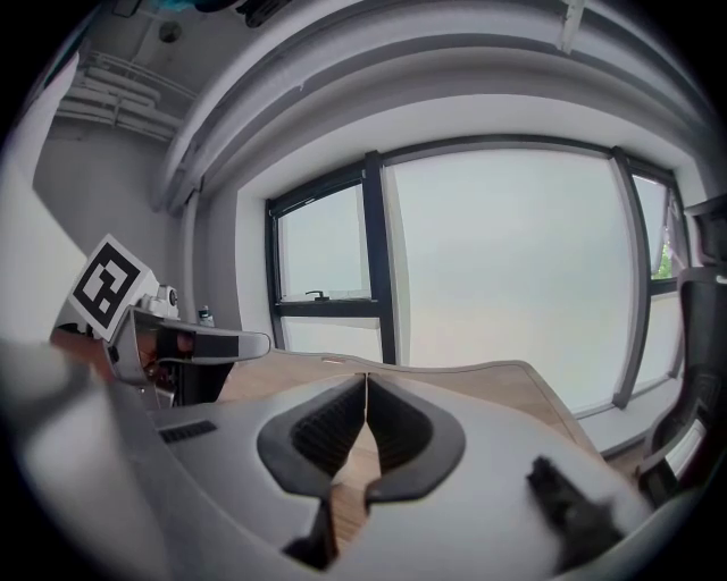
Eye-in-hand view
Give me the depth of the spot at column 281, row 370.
57.0 cm

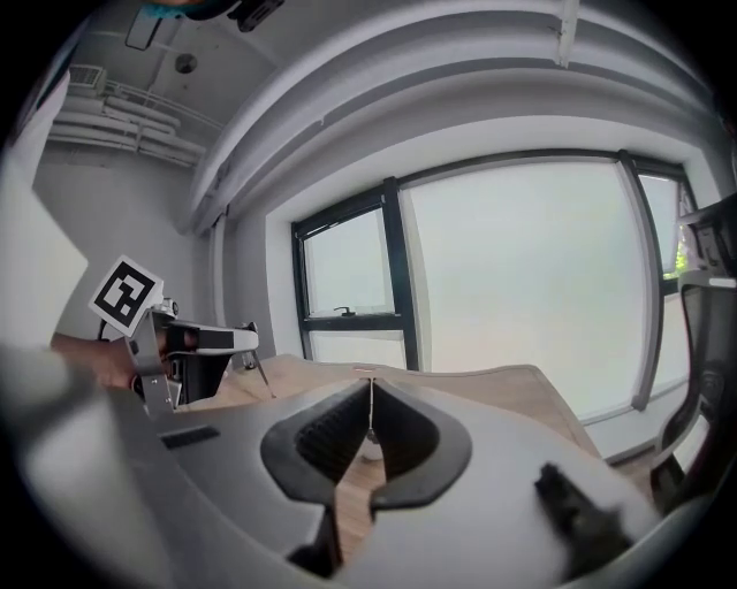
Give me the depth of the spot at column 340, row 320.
126.6 cm

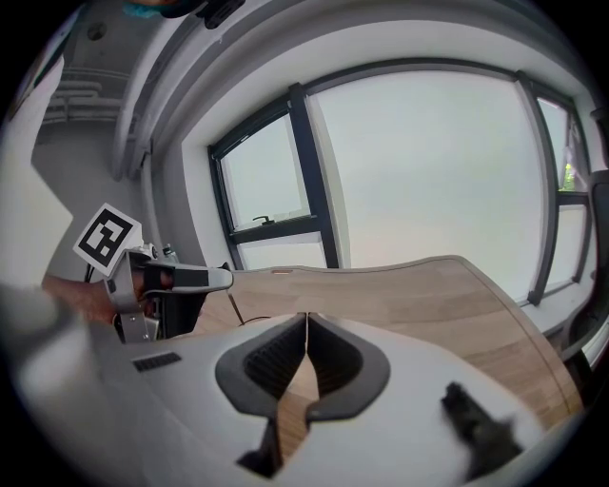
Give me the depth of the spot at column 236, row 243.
124.9 cm

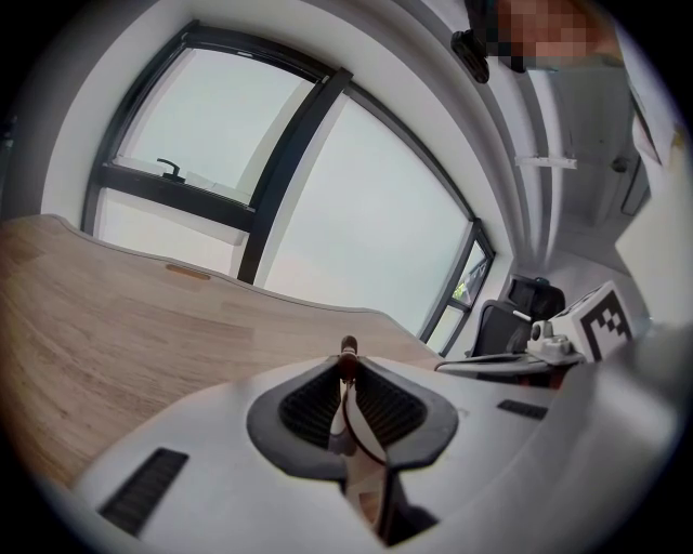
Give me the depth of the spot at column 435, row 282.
144.6 cm

